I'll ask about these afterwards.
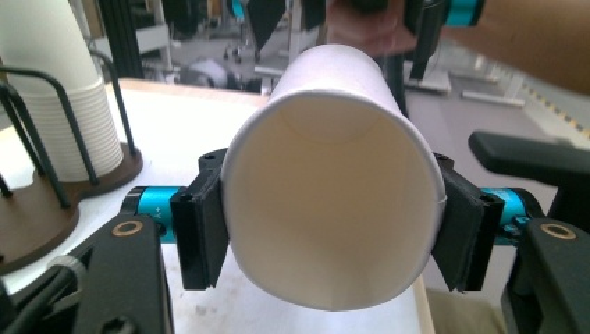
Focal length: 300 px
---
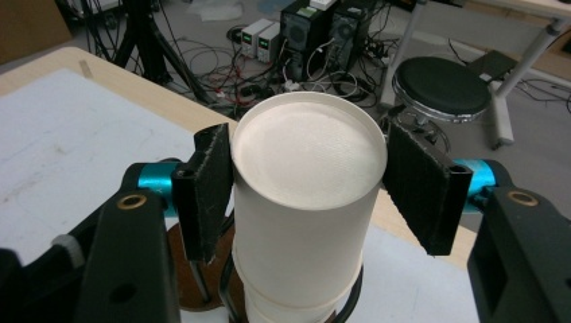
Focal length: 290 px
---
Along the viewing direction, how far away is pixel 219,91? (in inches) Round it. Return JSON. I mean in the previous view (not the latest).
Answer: {"answer_in": 24}
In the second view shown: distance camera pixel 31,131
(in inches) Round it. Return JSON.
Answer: {"answer_in": 17}
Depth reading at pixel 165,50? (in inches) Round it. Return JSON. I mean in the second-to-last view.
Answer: {"answer_in": 103}
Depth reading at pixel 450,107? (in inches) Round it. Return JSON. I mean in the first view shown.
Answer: {"answer_in": 102}
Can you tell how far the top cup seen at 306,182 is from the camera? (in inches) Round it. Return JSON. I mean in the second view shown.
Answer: {"answer_in": 4}
